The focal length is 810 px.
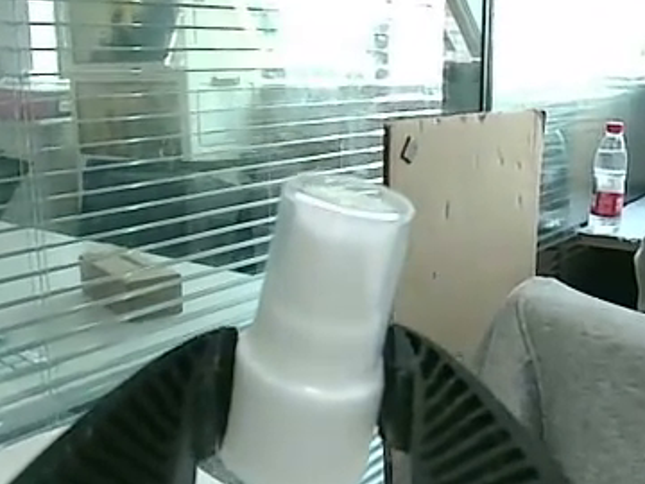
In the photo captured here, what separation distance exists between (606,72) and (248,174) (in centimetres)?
136.8

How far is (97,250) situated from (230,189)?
0.207 meters

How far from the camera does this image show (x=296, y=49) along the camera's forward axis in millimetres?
1083

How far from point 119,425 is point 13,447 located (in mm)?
745

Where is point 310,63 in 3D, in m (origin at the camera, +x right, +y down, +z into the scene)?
(-0.016, -0.245, 1.108)

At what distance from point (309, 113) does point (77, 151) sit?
0.385 m

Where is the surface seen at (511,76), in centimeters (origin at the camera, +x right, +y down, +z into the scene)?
(38.5, -33.8, 164.5)

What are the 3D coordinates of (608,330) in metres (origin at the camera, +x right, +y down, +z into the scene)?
(0.187, 0.058, 0.530)

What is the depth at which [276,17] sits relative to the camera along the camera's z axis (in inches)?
40.99

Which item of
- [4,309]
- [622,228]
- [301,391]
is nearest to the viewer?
[301,391]

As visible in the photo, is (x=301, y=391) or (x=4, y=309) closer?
(x=301, y=391)

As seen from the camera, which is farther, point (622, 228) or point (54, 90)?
point (622, 228)

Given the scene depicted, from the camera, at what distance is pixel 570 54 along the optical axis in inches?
73.72

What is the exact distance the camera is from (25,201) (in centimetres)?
78.4

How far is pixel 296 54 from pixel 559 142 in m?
0.996

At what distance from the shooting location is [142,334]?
0.921 m

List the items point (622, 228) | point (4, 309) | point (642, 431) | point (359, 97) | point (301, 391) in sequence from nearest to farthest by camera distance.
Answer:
point (301, 391)
point (642, 431)
point (4, 309)
point (359, 97)
point (622, 228)

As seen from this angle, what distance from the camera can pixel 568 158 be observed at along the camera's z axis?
1940 millimetres

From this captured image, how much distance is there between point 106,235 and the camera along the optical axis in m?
0.866

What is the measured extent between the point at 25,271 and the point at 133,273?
13.3 cm

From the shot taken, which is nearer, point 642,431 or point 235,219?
point 642,431

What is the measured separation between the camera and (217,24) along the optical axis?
959 millimetres

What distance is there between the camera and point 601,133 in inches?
82.95
